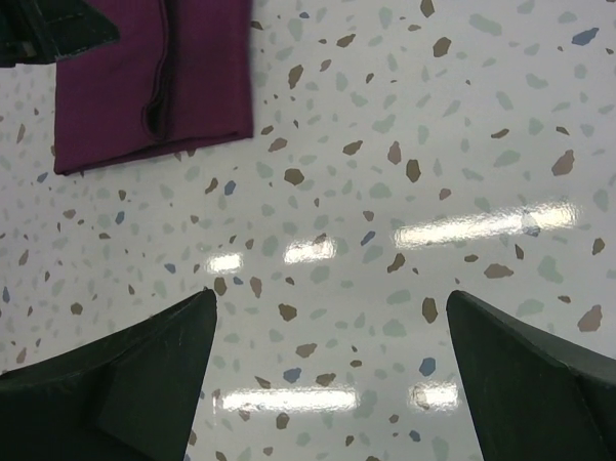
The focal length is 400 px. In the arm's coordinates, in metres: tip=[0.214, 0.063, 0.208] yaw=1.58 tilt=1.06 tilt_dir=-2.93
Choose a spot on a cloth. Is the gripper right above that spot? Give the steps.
Cloth: pixel (164, 91)
Going straight down, the gripper lands at: (416, 307)
Gap right in the picture ≈ -0.244 m
Gap up in the picture ≈ 0.223 m
Picture right, in the arm's axes = (cos(yaw), sin(yaw)) = (cos(1.58), sin(1.58)) = (-0.009, 1.000)
Picture up, in the arm's axes = (-sin(yaw), cos(yaw)) = (-1.000, -0.009)
Move = gap right · picture right + gap up · picture up = -0.244 · (-0.009, 1.000) + 0.223 · (-1.000, -0.009) = (-0.221, -0.246) m
New position = tip + move = (0.214, 0.063) + (-0.221, -0.246) = (-0.007, -0.183) m
Distance to move = √((-0.221)² + (-0.246)²) = 0.331 m
Lined up (within 0.02 m)? 0.331 ≥ 0.02, so no
